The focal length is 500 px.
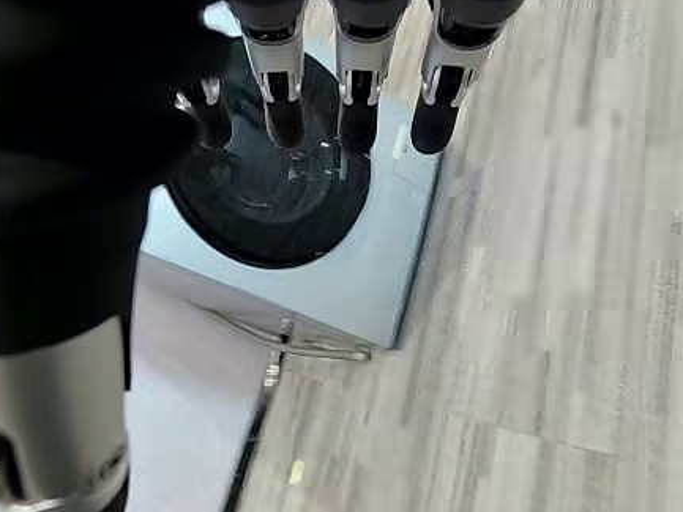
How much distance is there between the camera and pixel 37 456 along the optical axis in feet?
0.221

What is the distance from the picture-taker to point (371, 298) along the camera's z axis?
1.009 m

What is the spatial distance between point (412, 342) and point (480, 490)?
31.2 cm

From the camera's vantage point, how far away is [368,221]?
1006 mm

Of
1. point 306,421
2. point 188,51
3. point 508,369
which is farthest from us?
point 306,421

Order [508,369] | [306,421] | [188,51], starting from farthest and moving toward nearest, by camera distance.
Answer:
[306,421], [508,369], [188,51]

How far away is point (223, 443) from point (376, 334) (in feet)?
2.068

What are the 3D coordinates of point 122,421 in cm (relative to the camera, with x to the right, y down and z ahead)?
(-3.7, 2.8, 8.3)

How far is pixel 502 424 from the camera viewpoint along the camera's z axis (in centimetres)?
78.4

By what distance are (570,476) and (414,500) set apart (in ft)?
0.947

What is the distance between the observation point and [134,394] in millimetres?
1252

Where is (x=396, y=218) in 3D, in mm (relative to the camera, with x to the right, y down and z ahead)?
(114, -79, 1042)

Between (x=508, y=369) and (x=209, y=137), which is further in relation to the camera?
(x=508, y=369)

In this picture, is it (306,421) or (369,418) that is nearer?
(369,418)

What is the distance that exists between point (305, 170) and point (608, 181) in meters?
0.503

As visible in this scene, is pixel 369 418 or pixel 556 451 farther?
pixel 369 418

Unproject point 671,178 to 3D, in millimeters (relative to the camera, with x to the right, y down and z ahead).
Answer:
(467, -110, 735)

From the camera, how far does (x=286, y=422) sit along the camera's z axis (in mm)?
1268

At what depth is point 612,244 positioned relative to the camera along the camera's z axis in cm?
76.2

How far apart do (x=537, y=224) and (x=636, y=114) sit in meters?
0.224

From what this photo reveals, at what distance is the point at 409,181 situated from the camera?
3.479 ft

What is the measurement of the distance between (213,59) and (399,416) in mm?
969

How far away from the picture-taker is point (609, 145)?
2.743ft
